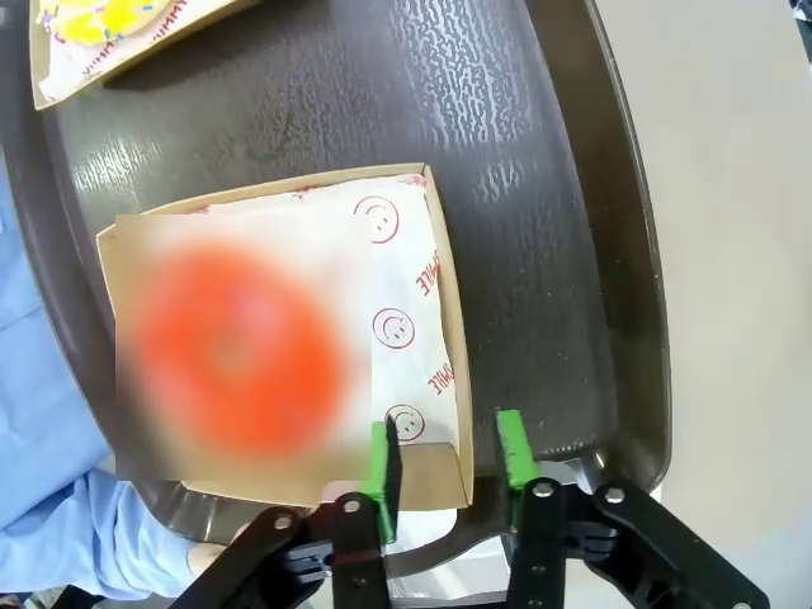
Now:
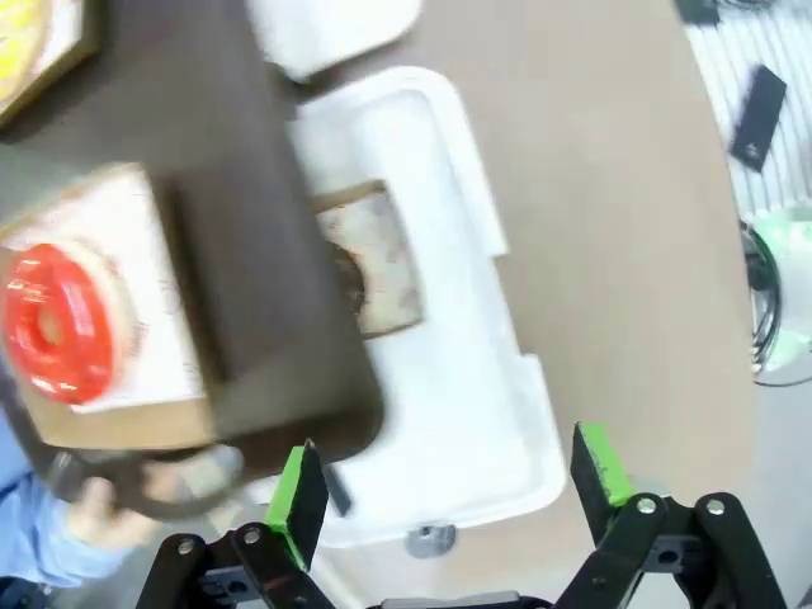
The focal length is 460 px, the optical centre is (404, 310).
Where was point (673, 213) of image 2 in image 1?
[789, 267]
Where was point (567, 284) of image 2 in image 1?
[692, 326]
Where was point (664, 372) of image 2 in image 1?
[755, 413]
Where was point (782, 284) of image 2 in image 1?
out of view
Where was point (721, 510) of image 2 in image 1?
on the gripper
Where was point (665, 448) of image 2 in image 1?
[741, 482]
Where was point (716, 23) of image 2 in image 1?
out of view
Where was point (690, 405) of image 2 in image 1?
[770, 444]
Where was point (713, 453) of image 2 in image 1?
[778, 488]
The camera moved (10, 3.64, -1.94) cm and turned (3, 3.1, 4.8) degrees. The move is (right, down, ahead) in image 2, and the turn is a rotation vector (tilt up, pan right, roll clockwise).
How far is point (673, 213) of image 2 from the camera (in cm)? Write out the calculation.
Same point in image 1: (789, 267)
Lens distortion: too large to triangulate
Depth ≈ 37.5 cm
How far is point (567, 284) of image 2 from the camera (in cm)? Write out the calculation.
Same point in image 1: (692, 326)
Lens distortion: too large to triangulate
Depth ≈ 40.6 cm
